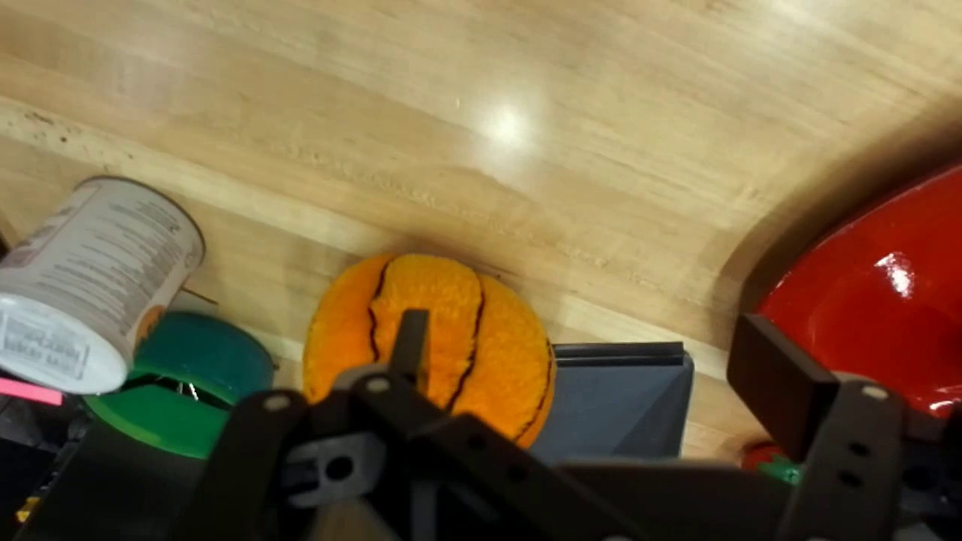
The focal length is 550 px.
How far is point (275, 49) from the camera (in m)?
0.236
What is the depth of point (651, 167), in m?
0.254
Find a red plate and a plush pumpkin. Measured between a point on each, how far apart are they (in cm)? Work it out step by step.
Red plate: at (863, 303), depth ≈ 28.5 cm
Plush pumpkin: at (492, 355), depth ≈ 25.7 cm
Difference in the image plane ≈ 19.4 cm
Depth difference = 28.5 - 25.7 = 2.8 cm
Straight-line distance = sqrt(difference in the image plane^2 + depth difference^2) = sqrt(19.4^2 + 2.8^2) = 19.6 cm
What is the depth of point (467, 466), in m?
0.083
